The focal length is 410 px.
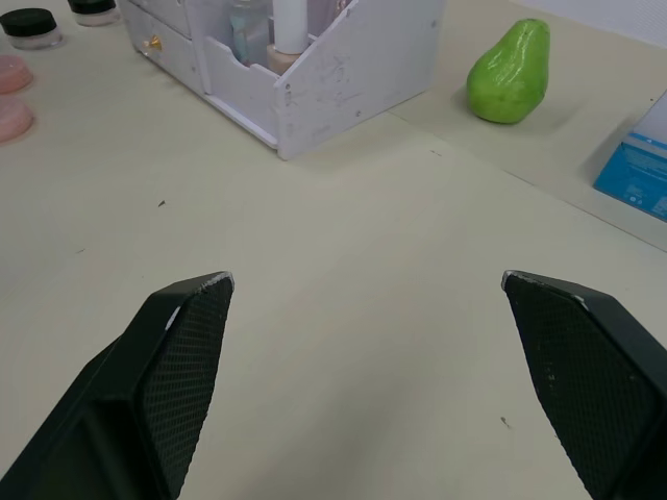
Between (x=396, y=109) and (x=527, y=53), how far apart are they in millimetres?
119

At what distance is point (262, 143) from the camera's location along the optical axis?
1.143ft

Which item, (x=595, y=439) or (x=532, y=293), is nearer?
(x=595, y=439)

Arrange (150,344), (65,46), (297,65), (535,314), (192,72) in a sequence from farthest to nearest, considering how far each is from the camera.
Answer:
1. (65,46)
2. (192,72)
3. (297,65)
4. (535,314)
5. (150,344)

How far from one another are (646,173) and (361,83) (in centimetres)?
22.5

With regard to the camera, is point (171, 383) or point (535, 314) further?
point (535, 314)

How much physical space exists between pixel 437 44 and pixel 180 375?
404 mm

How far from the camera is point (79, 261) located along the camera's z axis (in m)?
0.26

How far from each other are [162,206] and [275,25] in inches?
6.02

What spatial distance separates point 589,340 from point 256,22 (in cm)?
32.8

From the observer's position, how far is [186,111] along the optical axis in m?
0.38

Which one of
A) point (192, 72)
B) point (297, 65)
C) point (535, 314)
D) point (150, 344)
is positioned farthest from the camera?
point (192, 72)

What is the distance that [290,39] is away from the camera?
0.950 feet

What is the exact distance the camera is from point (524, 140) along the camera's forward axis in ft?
1.19

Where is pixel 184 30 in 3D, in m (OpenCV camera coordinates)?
(-0.127, -0.181, 0.341)

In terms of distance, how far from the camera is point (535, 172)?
0.33 metres

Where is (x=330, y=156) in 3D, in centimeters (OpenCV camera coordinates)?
(-0.4, -7.4, 33.9)

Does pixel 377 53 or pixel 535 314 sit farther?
pixel 377 53

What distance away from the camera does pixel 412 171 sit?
0.33 m

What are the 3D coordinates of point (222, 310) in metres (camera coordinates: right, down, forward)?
(-0.027, 0.015, 0.097)

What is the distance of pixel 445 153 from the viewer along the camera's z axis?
0.35m

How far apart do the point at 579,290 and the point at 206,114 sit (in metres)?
0.37

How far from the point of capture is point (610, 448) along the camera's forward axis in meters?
0.07
